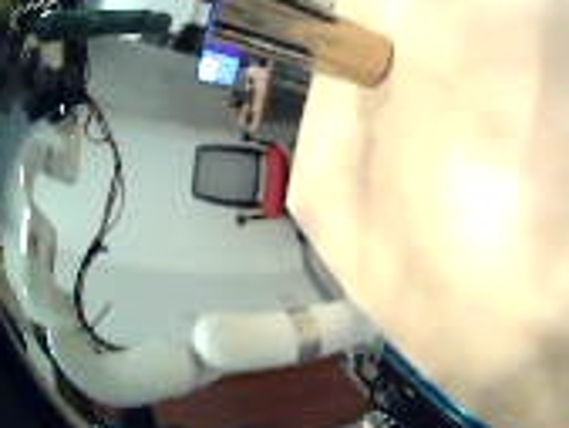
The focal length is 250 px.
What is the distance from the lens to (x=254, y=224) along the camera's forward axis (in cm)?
238.2

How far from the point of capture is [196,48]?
2.70m

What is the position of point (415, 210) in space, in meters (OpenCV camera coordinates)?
(0.167, 0.003, 0.310)

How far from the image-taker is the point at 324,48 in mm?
317

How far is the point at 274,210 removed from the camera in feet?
5.67

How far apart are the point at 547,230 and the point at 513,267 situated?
0.05 m

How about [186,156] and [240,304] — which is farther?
[186,156]

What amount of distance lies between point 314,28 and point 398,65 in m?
0.15

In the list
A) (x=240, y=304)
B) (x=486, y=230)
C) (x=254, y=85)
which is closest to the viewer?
(x=486, y=230)

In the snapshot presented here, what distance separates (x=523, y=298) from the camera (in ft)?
0.58

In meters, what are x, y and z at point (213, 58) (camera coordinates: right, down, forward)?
(-0.645, -1.099, 1.835)

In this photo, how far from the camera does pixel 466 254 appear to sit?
0.24 m

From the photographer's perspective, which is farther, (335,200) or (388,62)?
(335,200)

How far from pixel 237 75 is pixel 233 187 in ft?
2.90

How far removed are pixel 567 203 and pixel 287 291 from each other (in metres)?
2.11

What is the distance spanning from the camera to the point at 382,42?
32.1cm

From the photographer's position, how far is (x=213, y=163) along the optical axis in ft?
6.48

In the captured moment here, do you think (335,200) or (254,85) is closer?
(335,200)

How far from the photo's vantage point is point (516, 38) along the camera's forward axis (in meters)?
0.14

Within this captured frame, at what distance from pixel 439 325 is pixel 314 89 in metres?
0.61

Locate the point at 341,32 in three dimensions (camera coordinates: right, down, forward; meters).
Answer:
(0.062, -0.259, 0.304)

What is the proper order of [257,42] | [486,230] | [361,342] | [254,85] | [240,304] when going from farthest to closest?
[240,304] → [254,85] → [361,342] → [257,42] → [486,230]

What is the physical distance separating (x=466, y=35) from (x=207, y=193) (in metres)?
1.96
